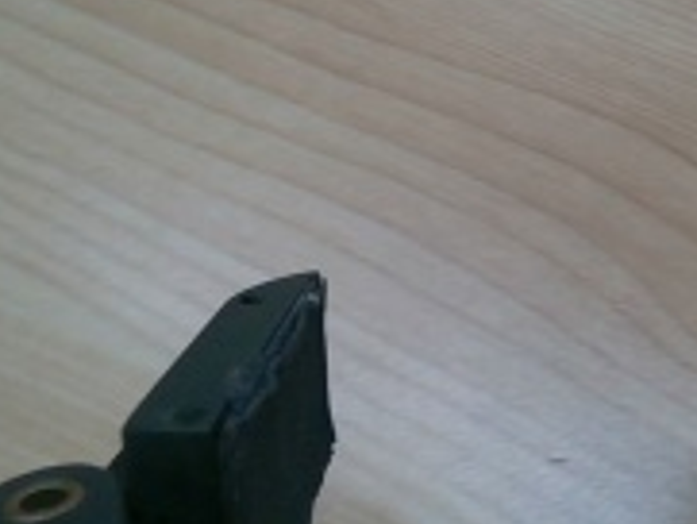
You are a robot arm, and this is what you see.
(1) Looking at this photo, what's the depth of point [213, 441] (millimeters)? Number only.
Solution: 68
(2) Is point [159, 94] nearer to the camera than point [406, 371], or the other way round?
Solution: point [406, 371]
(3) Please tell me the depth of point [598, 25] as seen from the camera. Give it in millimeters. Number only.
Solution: 171
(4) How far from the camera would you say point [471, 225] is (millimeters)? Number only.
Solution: 151
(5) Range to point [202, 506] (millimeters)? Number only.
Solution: 69
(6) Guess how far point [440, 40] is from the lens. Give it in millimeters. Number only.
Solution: 176
